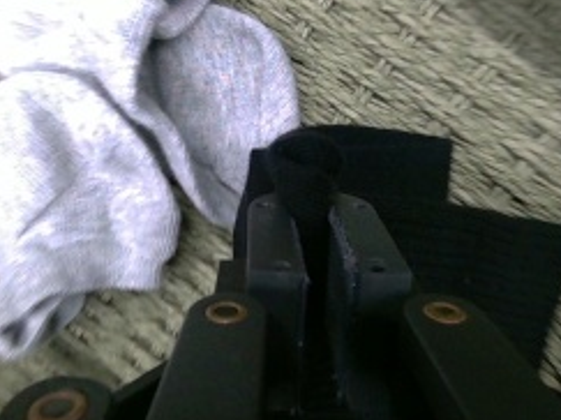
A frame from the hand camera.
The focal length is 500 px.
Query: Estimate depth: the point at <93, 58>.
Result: It's about 123 millimeters away.
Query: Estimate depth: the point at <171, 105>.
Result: It's about 150 millimeters away.
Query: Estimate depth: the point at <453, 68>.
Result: It's about 150 millimeters away.
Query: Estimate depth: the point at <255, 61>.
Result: It's about 146 millimeters away.
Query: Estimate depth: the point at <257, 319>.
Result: It's about 73 millimeters away.
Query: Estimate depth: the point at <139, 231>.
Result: It's about 149 millimeters away.
